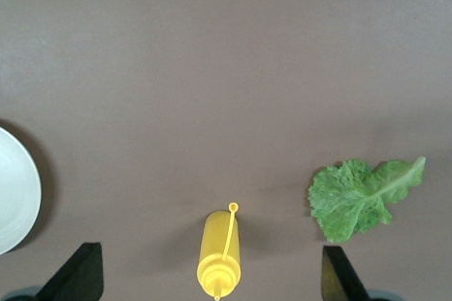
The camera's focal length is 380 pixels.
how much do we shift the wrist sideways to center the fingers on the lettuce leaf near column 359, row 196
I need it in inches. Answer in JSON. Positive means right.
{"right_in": 7.2}
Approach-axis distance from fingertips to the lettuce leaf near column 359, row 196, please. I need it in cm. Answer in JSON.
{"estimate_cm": 35.5}
